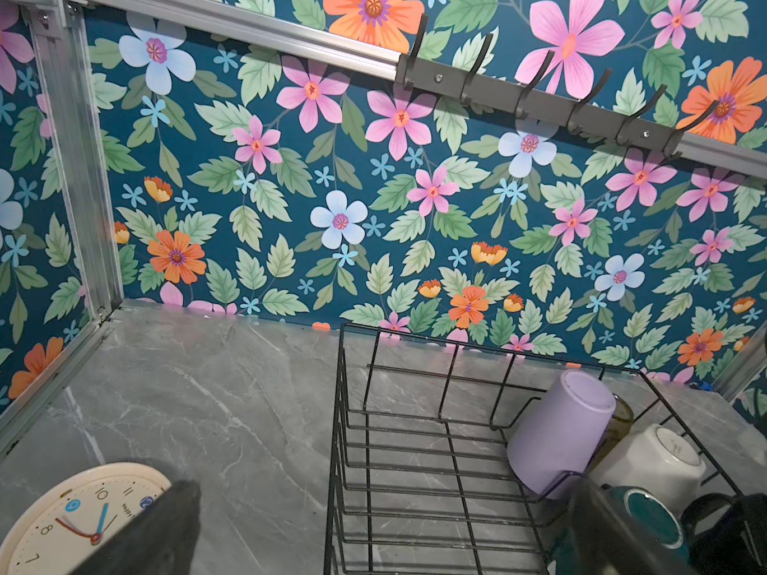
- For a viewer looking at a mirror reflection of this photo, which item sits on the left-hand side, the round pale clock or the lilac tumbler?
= the lilac tumbler
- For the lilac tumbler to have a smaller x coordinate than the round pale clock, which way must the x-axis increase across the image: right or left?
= left
